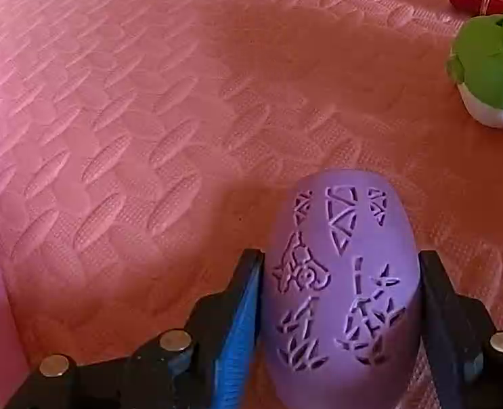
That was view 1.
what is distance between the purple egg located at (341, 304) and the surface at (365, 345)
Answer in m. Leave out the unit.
0.011
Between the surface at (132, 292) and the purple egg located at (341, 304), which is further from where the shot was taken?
surface at (132, 292)
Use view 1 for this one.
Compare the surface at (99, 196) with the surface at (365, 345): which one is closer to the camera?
surface at (365, 345)
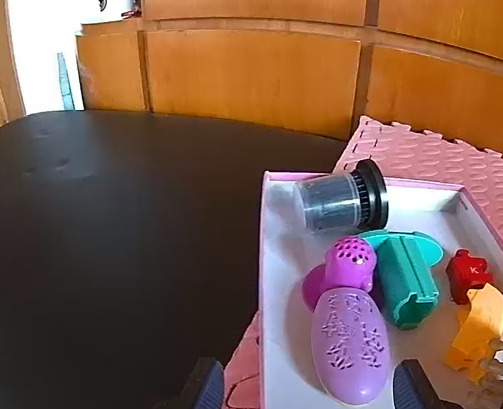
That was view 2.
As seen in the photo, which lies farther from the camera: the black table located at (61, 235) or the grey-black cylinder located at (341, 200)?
black table
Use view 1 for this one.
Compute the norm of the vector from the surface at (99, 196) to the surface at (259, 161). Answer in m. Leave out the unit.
0.067
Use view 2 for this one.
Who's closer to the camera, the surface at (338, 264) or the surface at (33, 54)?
surface at (338, 264)
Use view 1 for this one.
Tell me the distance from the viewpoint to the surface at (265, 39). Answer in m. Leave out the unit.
0.207
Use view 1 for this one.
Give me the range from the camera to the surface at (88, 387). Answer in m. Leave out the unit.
0.076
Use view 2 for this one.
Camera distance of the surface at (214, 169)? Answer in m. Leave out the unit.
0.468
